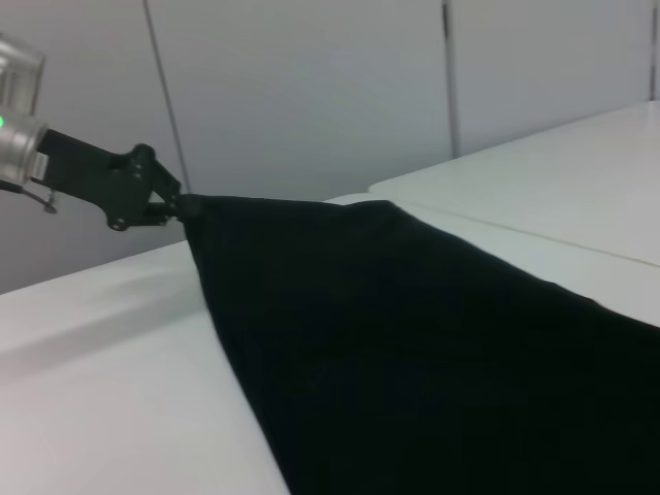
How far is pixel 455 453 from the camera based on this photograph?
0.312 m

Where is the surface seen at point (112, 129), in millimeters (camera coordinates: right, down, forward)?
(-288, -154, 811)

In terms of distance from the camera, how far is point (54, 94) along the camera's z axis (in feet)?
2.546

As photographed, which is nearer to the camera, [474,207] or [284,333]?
[284,333]

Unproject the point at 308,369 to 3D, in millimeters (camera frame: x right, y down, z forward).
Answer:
(-18, 79, 407)

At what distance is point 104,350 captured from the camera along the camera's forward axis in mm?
496

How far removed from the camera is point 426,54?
90.6cm

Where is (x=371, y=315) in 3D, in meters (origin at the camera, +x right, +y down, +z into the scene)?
(0.026, 0.049, 0.459)

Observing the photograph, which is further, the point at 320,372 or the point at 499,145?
the point at 499,145

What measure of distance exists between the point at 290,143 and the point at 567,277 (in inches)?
19.70

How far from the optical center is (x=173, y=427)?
0.380 m

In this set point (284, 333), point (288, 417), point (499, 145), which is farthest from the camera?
point (499, 145)

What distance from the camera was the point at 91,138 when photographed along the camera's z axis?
0.804 metres

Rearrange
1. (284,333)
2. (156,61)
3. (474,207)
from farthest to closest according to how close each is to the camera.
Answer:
(156,61) → (474,207) → (284,333)

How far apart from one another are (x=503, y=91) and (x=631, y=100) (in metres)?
0.261

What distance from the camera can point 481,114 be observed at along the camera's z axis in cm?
97.1

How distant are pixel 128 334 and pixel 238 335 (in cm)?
10.8

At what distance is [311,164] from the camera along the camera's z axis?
35.66 inches

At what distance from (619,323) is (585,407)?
0.318 ft

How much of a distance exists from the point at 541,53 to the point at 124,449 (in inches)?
33.90

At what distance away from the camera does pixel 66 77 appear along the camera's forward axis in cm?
77.8

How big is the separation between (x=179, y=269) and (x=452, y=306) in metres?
0.315

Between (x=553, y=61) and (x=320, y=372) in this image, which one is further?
(x=553, y=61)
